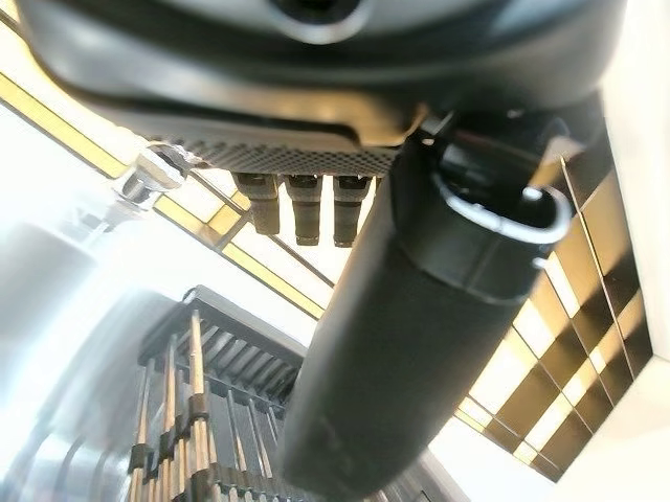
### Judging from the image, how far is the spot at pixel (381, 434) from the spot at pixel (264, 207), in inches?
3.9 inches

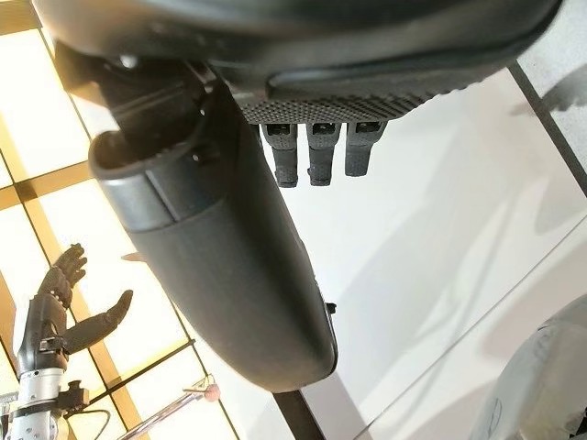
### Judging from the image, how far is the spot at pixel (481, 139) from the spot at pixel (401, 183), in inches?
9.6 inches

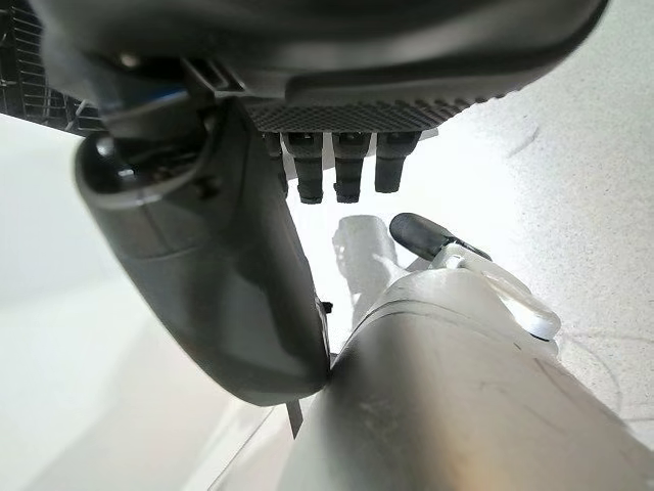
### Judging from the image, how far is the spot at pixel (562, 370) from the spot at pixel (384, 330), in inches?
2.2 inches

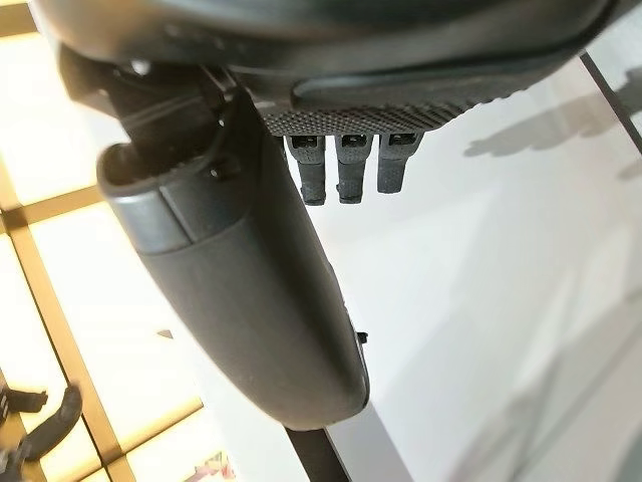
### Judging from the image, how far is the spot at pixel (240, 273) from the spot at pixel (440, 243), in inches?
12.2 inches

